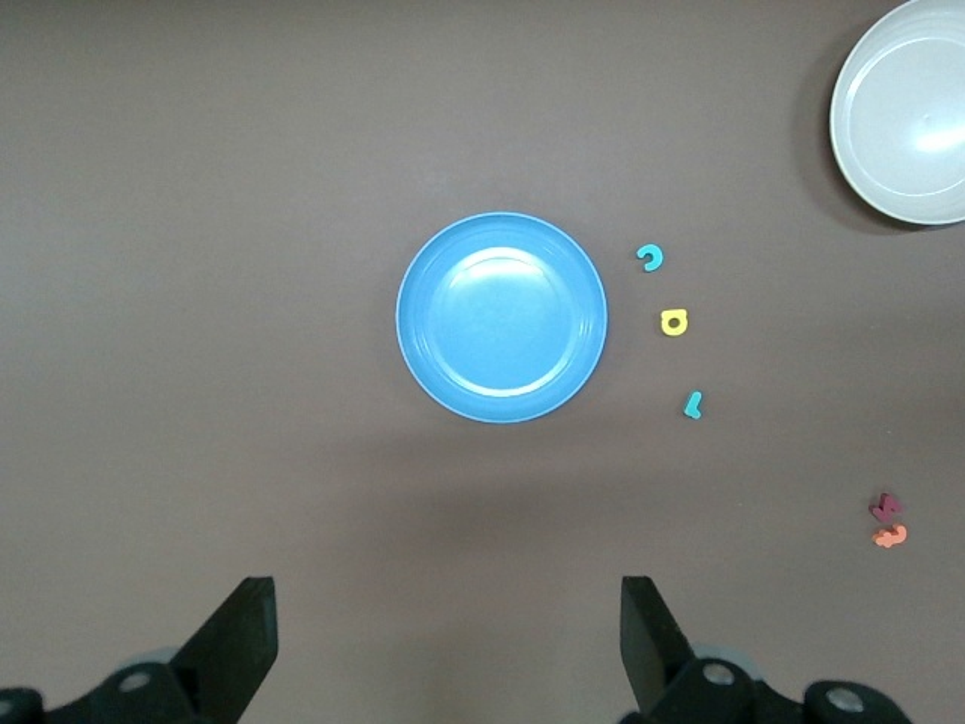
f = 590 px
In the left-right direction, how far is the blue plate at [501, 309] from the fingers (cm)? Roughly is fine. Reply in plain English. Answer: In the left-right direction, the blue plate at [501, 309] is displaced from the claw by 2 centimeters to the right.
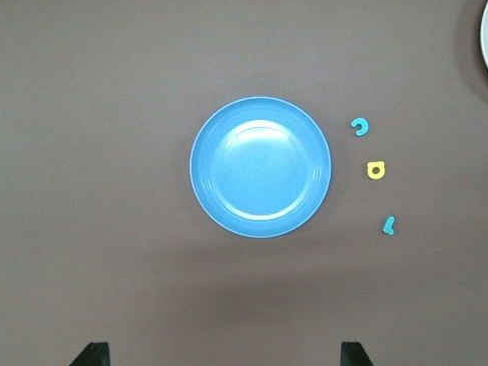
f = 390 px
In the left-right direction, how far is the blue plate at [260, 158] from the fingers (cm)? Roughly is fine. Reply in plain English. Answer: In the left-right direction, the blue plate at [260, 158] is displaced from the claw by 2 centimeters to the right.
